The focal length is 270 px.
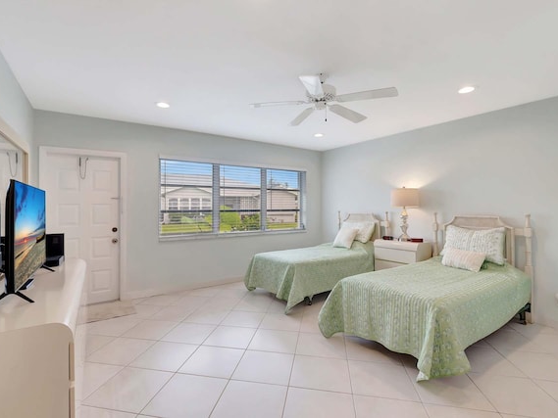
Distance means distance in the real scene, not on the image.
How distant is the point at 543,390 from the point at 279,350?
1921 millimetres

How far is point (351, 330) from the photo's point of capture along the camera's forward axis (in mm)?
2594

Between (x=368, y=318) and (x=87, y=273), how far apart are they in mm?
3385

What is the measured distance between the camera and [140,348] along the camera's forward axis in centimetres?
245

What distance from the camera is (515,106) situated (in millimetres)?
3221

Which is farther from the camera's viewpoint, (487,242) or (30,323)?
(487,242)

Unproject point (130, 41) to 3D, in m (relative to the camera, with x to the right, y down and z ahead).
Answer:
(-1.05, -1.18, 1.89)

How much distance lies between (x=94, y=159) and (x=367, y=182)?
4.19 m

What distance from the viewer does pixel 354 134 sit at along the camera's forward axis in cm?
438

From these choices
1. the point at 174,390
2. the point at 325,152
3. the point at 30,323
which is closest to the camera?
the point at 30,323

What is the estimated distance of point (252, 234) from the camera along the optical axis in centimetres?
480

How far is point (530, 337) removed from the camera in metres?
2.80

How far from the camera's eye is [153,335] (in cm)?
271

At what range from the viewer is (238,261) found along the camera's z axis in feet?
15.2

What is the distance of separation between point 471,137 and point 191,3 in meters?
3.60

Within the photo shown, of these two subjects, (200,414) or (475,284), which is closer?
(200,414)

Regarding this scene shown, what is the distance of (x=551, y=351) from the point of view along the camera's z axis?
2513mm

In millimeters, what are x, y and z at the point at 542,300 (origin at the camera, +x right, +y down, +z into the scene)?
(2901, 1006, 3091)

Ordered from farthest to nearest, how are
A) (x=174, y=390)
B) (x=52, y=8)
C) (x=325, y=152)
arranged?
1. (x=325, y=152)
2. (x=174, y=390)
3. (x=52, y=8)

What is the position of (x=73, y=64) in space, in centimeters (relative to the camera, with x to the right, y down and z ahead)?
(-168, -118, 217)

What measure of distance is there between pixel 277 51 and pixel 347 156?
3.44 metres

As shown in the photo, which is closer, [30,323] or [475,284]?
[30,323]

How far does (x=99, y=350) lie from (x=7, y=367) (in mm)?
1865
